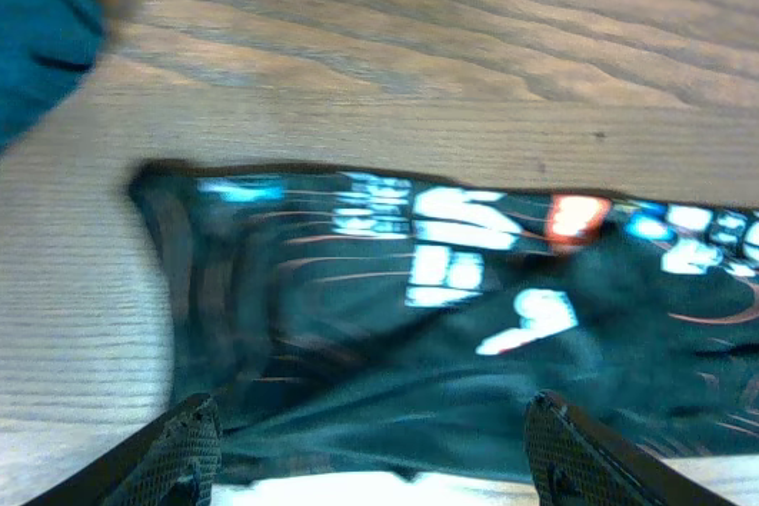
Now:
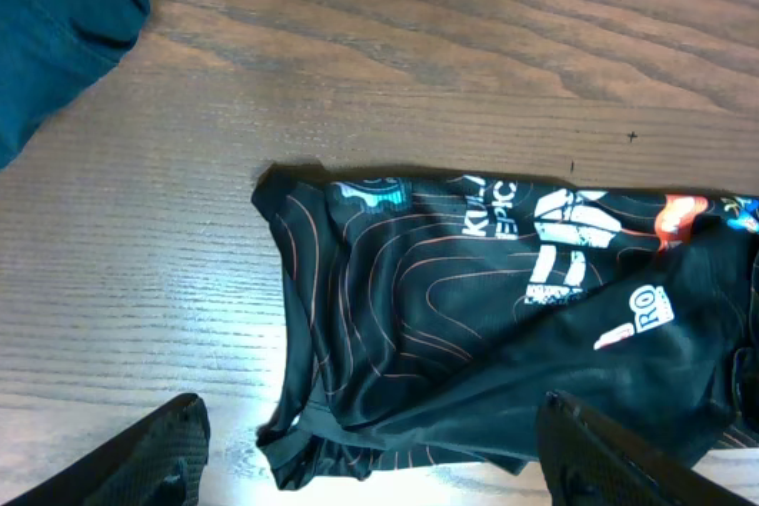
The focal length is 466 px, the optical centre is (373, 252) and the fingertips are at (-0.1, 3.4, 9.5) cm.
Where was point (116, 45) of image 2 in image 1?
[73, 68]
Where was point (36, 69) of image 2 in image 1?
out of view
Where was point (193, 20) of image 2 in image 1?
[156, 40]
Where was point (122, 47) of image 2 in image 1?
[79, 70]
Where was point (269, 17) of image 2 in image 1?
[231, 34]
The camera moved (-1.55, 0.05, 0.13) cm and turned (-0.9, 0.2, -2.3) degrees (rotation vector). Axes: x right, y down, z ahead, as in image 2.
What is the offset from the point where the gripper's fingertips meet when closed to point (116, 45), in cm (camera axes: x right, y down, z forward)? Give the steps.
In image 1: (73, 68)
Lens distortion: small
Without the rotation = (73, 68) rotated by (0.9, -0.2, 2.3) degrees = (77, 47)
Shift in x = 77 - 116 = -39 px
Pixels from centre = 77 - 373 = -296 px
Depth = (focal length * move right - pixels from centre * move ahead) / shift = (466 * (-1.55) - (-296) * 0.13) / (-39) = (-722.3 - (-38.48)) / (-39) = -683.82 / (-39) = 17.5 cm
Right of the camera: about -9.8 cm
Down from the camera: about -7.9 cm
Offset = (right, down, depth) - fingertips = (-9.8, -7.9, 17.5) - (-0.1, 3.4, 9.5) = (-9.7, -11.3, 8.0) cm
Between the fingers? no
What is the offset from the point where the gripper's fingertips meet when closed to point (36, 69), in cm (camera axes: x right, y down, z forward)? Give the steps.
In image 1: out of view, so can't triangulate
Depth: about 16.3 cm
Right of the camera: about -12.0 cm
Down from the camera: about -6.5 cm
Offset = (right, down, depth) - fingertips = (-12.0, -6.5, 16.3) - (-0.1, 3.4, 9.5) = (-11.9, -9.9, 6.8) cm
Between the fingers? no
